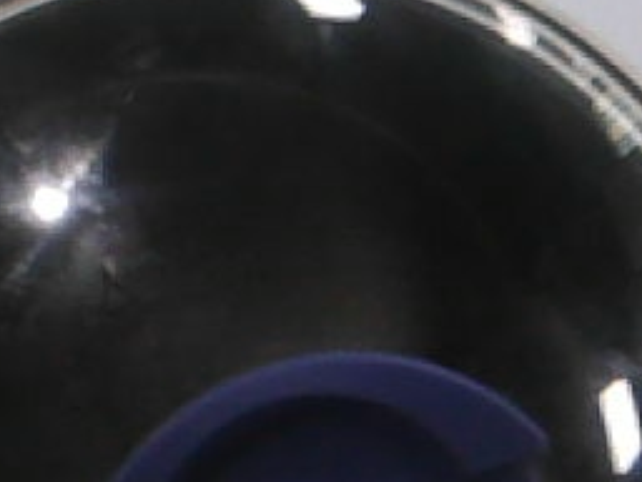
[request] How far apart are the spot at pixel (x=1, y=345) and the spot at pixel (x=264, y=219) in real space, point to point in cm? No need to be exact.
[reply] Around 6 cm
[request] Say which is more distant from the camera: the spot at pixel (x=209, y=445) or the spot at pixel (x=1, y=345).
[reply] The spot at pixel (x=1, y=345)
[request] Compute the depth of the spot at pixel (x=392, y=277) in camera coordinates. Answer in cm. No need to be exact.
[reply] Around 26 cm
